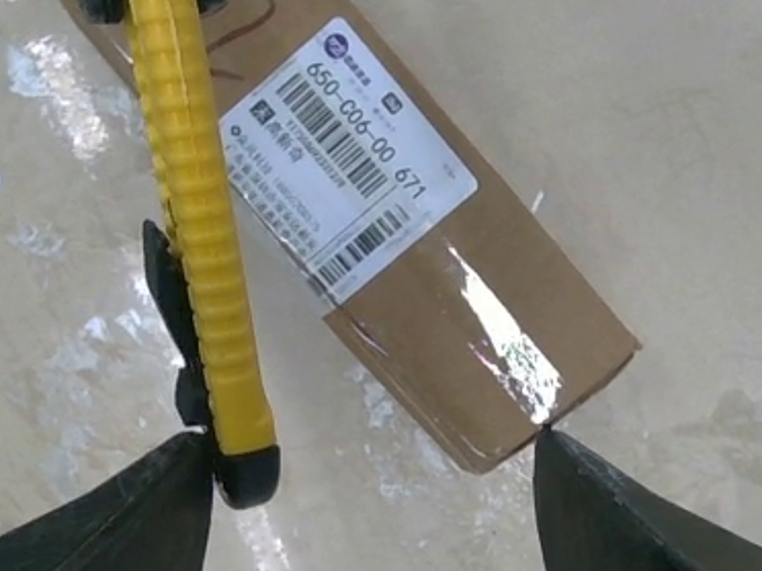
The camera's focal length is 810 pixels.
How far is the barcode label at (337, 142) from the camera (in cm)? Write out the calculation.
Actual span ≈ 4.8 cm
Edges: (286, 80), (376, 189)
Span in the image = √((376 - 286)² + (189 - 80)²) = 141 px
Distance from the camera = focal length × actual span / span in the image = 810 × 4.8 / 141 = 27.6 cm
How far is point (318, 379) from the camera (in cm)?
35.9
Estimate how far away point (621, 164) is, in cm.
34.6
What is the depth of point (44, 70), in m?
0.342
